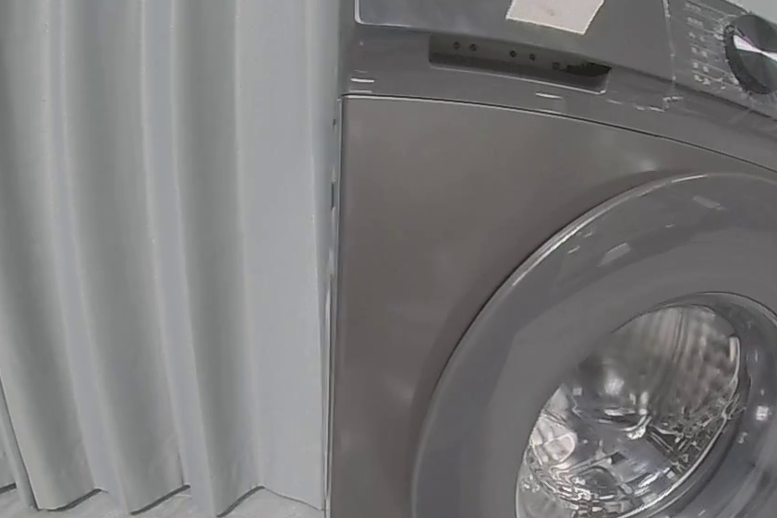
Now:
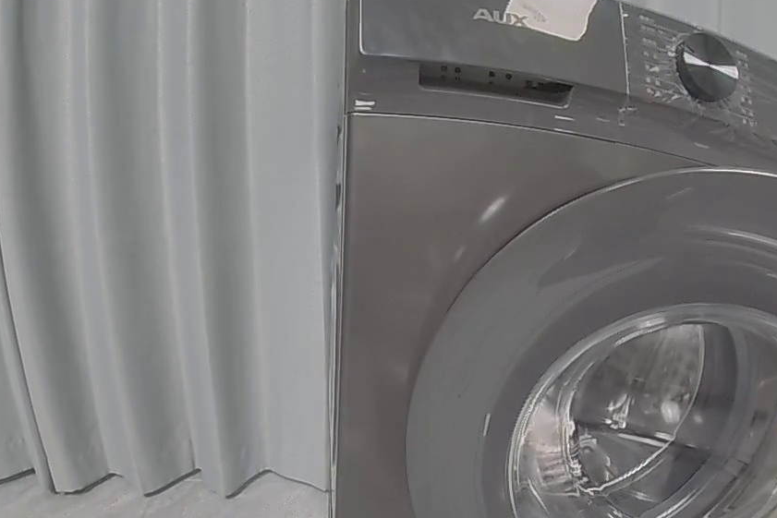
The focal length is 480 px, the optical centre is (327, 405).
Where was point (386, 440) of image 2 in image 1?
[387, 479]
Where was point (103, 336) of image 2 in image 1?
[85, 346]
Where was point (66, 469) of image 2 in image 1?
[48, 485]
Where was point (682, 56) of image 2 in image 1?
[731, 40]
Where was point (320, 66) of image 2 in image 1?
[315, 55]
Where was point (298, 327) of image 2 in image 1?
[292, 337]
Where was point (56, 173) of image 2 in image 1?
[34, 172]
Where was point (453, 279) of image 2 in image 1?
[467, 294]
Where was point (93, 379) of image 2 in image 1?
[76, 390]
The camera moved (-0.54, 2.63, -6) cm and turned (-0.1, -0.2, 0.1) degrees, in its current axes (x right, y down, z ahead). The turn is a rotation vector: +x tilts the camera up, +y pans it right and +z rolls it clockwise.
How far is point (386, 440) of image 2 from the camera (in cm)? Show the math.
Same point in image 1: (387, 479)
Lens distortion: small
With the camera's turn undone = (387, 479) rotated by (0.1, 0.2, -0.1) degrees = (389, 478)
Shift in y = 478 - 440 = 38 px
Pixels from centre = 478 - 405 = 73 px
Depth = (focal length * move down - pixels from centre * move ahead) / shift = (480 * 2.63 - 73 * (-6)) / 38 = (1262.4 - (-438)) / 38 = 1700.4 / 38 = 44.7 cm
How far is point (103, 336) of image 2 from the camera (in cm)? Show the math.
Same point in image 1: (85, 346)
Lens distortion: too large to triangulate
Depth by eye ~ 90.8 cm
